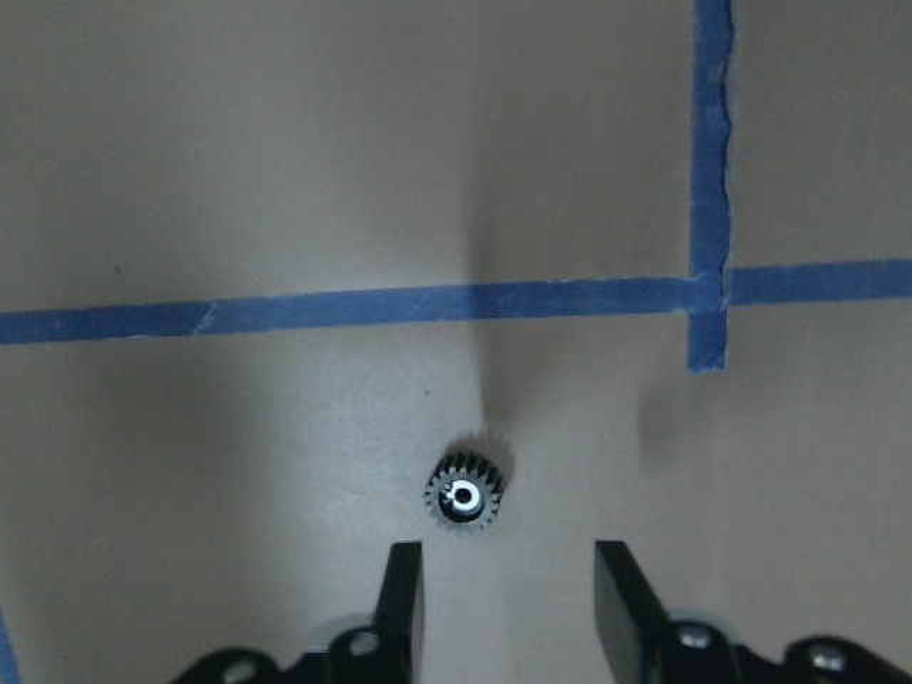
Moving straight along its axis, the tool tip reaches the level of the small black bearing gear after 32 millimetres.
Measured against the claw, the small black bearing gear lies left.
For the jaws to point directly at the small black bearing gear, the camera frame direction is up.
